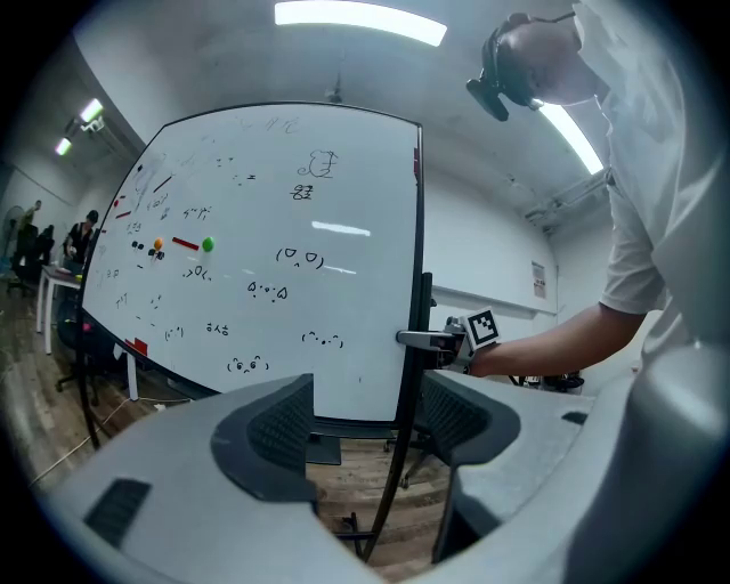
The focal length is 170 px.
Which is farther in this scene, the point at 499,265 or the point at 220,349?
the point at 499,265

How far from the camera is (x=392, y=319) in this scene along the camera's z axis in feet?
1.139

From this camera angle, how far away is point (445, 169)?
6.634ft

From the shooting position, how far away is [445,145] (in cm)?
166.2

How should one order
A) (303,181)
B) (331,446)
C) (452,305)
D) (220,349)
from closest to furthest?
1. (220,349)
2. (303,181)
3. (331,446)
4. (452,305)

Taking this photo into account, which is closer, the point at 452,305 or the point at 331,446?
the point at 331,446

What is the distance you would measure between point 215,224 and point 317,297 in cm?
33.7

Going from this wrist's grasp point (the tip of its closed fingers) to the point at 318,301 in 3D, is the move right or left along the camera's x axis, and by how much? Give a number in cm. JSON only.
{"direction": "left", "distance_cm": 10.6}

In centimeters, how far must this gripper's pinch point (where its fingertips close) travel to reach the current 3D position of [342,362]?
24.0

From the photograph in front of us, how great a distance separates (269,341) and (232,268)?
0.185 m

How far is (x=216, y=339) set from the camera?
0.296 meters

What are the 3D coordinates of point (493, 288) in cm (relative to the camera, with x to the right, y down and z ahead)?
(160.8, -3.1, 192.8)

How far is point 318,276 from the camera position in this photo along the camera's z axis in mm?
345

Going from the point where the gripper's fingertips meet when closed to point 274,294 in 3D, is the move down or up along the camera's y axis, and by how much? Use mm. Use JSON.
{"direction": "up", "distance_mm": 44}

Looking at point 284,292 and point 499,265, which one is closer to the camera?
point 284,292

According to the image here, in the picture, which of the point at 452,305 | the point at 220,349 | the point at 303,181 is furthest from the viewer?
the point at 452,305

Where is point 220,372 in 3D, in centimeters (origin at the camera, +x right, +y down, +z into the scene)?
(-31.7, 17.8, 28.5)

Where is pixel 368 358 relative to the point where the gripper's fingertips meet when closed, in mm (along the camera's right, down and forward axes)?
(-5, 84, 222)

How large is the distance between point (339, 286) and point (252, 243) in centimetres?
22.3

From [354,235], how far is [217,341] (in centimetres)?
38.2

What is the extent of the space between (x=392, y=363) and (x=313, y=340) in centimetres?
16.7

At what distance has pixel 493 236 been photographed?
6.763 ft

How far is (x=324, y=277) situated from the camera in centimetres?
34.6

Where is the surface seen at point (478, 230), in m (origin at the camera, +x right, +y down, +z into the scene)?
(1.483, -0.798, 2.015)

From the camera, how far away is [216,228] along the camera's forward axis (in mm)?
334

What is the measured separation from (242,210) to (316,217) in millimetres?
198

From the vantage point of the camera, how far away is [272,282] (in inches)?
13.06
